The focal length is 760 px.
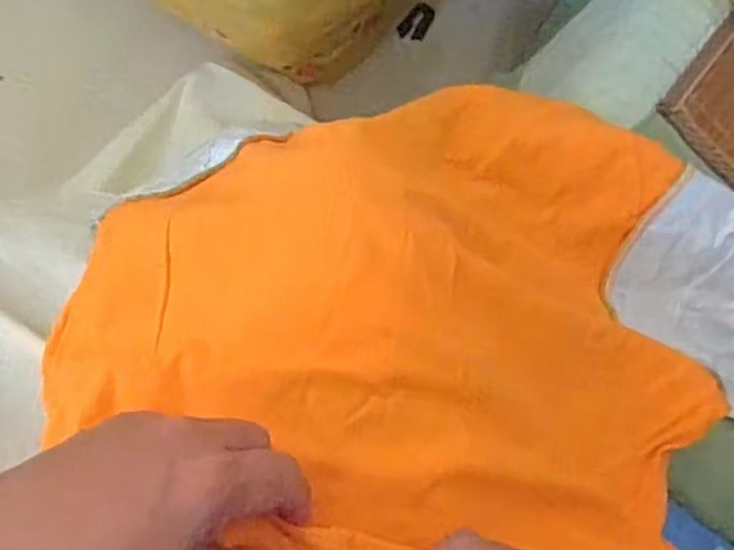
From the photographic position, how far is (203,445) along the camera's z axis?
26.9cm

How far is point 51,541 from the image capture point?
23.9 cm

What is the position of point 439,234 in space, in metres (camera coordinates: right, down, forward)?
(0.038, -0.021, 0.406)

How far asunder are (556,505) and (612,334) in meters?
0.115

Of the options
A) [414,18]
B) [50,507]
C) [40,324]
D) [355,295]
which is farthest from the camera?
[414,18]

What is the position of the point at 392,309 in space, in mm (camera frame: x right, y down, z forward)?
(12, 18, 381)

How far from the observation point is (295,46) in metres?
0.830

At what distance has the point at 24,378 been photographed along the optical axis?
415 mm

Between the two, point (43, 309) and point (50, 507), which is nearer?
point (50, 507)

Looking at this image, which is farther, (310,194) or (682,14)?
(682,14)

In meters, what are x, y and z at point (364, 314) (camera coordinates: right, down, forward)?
(-0.001, 0.020, 0.378)

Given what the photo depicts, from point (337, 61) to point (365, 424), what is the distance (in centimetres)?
61.6

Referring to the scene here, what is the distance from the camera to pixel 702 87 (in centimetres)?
56.3

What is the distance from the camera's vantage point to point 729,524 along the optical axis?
0.541m

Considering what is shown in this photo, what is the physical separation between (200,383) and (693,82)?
16.45 inches

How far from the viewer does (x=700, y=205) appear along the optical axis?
500mm

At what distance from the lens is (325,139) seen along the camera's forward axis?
0.438m

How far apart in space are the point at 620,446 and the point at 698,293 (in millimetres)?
147

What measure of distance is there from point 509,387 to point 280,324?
0.125m

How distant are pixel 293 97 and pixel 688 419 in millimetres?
633

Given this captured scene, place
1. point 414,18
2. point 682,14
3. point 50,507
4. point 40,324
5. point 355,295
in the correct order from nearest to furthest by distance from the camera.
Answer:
point 50,507
point 355,295
point 40,324
point 682,14
point 414,18

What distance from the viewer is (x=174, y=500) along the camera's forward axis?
0.257 meters

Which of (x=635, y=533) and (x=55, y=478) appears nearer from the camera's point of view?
(x=55, y=478)
